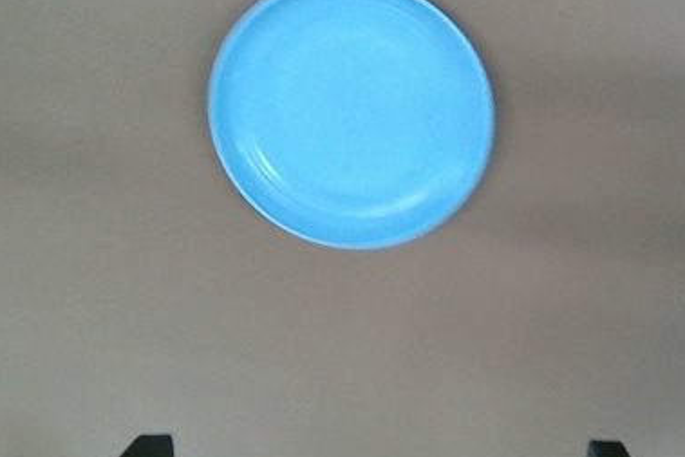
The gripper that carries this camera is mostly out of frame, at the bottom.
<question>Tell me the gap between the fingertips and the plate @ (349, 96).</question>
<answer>~37.1 cm</answer>
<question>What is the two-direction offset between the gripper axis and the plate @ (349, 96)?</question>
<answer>4.6 cm to the left, 9.2 cm up</answer>
